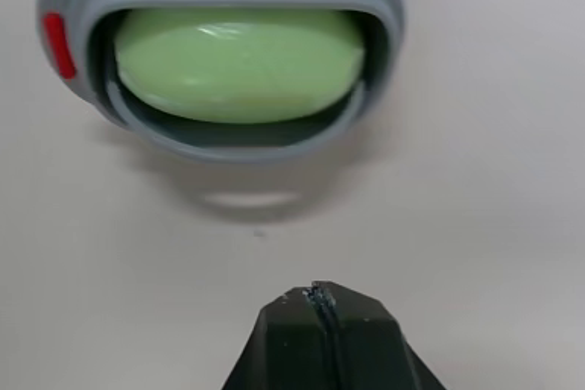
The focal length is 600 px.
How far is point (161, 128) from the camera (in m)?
0.113
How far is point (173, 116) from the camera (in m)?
0.114
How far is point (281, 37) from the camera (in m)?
0.103
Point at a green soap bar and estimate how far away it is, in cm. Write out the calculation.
Pixel: (208, 64)
Opposite edges: (117, 66), (360, 66)
Size in the image = 360 - 117 = 243 px
Physical size: about 4.4 cm
Depth = focal length * physical size / size in the image = 600 * 4.4 / 243 = 10.9 cm
